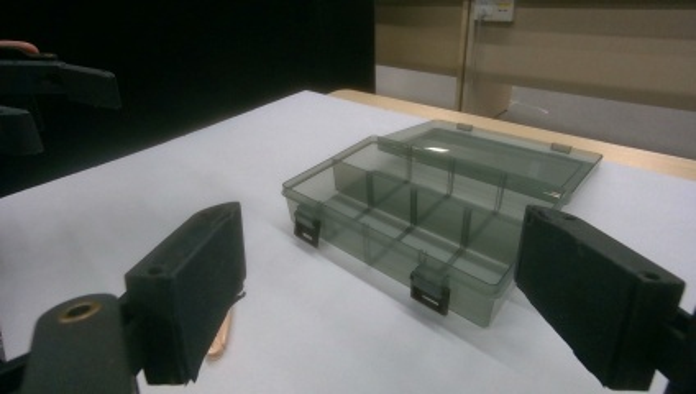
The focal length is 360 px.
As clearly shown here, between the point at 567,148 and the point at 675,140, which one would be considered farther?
the point at 675,140

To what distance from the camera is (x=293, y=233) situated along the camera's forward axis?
1.073 ft

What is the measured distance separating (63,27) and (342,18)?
2.536ft

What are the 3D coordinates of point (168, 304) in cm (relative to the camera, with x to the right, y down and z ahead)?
(-3.1, 1.9, 6.2)

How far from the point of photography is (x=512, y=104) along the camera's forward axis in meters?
1.995

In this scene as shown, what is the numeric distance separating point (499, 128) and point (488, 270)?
31.0 centimetres

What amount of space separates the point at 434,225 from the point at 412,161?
0.294 ft

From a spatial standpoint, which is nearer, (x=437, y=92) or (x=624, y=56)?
(x=624, y=56)

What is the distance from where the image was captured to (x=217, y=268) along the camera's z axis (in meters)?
0.077

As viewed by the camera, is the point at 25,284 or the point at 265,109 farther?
the point at 265,109

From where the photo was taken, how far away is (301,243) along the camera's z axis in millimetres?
314

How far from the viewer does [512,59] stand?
1421 mm

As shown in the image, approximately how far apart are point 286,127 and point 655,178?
0.453m

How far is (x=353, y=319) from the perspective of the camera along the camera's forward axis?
0.243 metres

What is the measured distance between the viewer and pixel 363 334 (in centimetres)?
23.3

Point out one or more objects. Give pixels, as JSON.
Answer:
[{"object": "peach stick", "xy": [220, 339]}]

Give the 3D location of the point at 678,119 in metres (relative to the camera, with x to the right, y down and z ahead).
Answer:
(1.343, -0.316, 1.437)

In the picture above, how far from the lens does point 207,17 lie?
2.543 feet
